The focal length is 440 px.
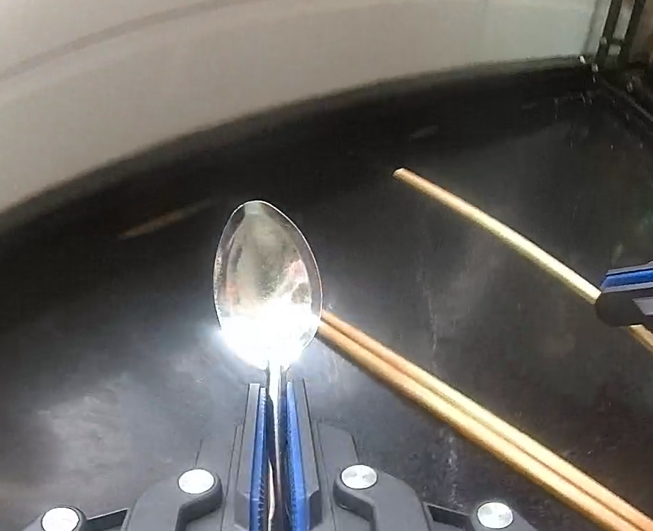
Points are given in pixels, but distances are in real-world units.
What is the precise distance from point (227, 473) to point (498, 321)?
0.570 ft

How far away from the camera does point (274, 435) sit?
105 millimetres

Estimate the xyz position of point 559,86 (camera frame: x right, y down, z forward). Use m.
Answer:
(0.249, -0.186, 0.383)

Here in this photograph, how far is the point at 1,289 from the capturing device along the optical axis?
0.206 m

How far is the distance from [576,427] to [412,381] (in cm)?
8.9

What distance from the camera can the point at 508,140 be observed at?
1.064 ft

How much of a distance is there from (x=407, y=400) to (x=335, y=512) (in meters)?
0.118

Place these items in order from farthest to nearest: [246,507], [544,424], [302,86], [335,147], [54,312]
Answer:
[335,147] → [302,86] → [54,312] → [544,424] → [246,507]

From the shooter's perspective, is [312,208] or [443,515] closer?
[443,515]

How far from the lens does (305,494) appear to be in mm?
75

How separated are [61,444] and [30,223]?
0.398ft

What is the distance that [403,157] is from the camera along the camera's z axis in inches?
11.66

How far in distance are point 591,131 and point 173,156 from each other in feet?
1.240

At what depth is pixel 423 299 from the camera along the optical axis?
220mm

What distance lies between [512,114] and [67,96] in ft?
1.141

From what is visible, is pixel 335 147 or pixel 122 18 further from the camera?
pixel 335 147

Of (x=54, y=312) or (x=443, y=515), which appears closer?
(x=443, y=515)

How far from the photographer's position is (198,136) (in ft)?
0.778

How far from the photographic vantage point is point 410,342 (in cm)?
20.4

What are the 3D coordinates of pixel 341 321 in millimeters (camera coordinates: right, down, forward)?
(7, 27, 208)

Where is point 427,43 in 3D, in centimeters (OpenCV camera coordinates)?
(7.7, -16.0, 28.2)

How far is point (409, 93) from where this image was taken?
0.292 m

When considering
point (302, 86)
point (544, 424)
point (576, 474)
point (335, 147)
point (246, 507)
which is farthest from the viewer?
point (335, 147)
